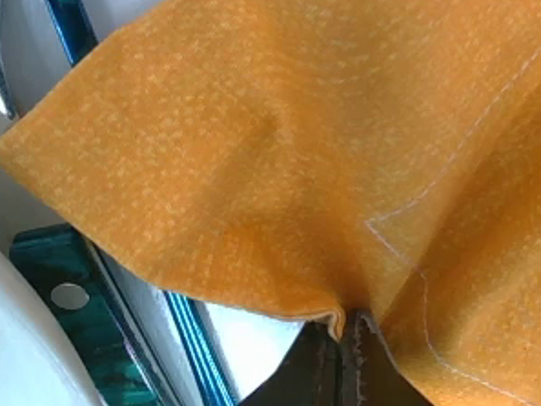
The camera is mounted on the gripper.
I want to know how far the spot at (64, 203) is from the spot at (88, 2). [cm] Around 3 centimeters.
Estimate depth: the spot at (478, 228). [cm] Around 13 centimeters.
Please estimate how far the spot at (201, 137) lies from the spot at (432, 99). [cm] Around 4 centimeters.
Say the depth of the spot at (64, 203). [cm] Around 11 centimeters.
Find the distance between the spot at (456, 175) and the camera. [cm] Around 12 centimeters.
How much distance separates the camera from the spot at (432, 99), in cm? Around 11 centimeters.
What's the length of the vector from the spot at (456, 175) to the spot at (385, 319), in cm? Around 3 centimeters.
How far back from the lens is the spot at (201, 137), in cm? Around 11 centimeters.
